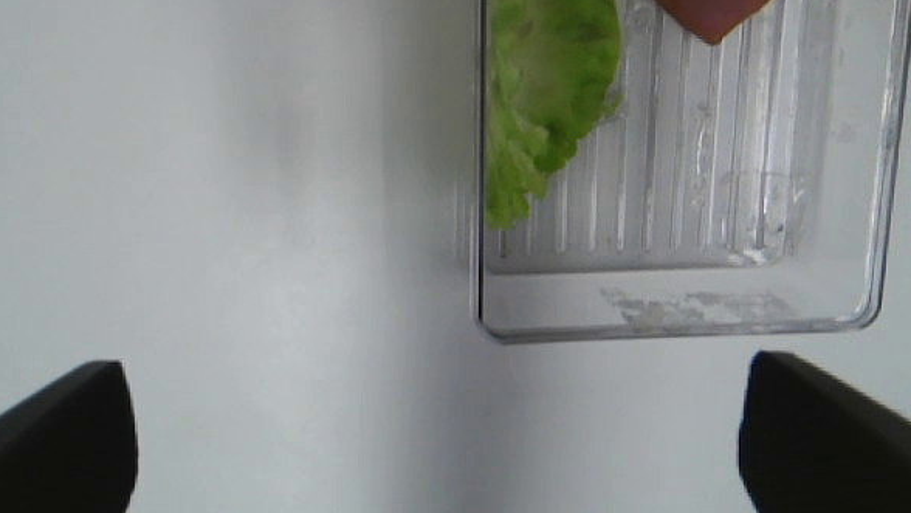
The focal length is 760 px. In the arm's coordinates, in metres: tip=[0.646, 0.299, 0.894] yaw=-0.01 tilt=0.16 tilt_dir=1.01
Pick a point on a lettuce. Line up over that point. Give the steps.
Lettuce: pixel (553, 6)
Going straight down, the gripper lands at: (392, 194)
Offset right in the picture: about 0.054 m
Offset up in the picture: about 0.068 m
Picture right, in the arm's axes = (cos(yaw), sin(yaw)) = (cos(-0.01), sin(-0.01)) = (1.000, -0.010)
Picture up, in the arm's axes = (-sin(yaw), cos(yaw)) = (0.010, 1.000)
Move = offset right * picture right + offset up * picture up = 0.054 * (1.000, -0.010) + 0.068 * (0.010, 1.000) = (0.055, 0.067) m
Target = tip + move = (0.646, 0.299) + (0.055, 0.067) = (0.701, 0.366) m
Distance to move = sqrt(0.055^2 + 0.067^2) = 0.087 m
Already lined up (within 0.02 m)? 0.087 >= 0.02, so no
